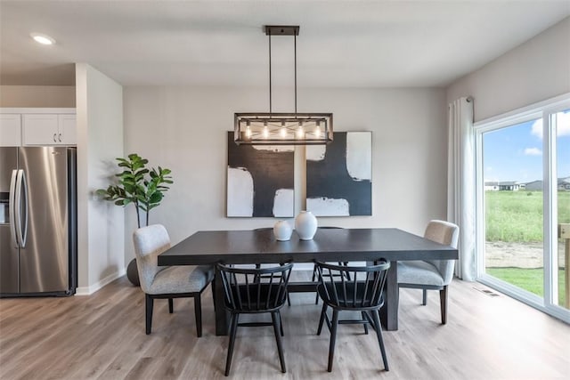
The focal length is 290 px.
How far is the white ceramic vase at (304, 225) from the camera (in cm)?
273.2
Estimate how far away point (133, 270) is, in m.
3.72
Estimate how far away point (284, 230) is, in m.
2.69
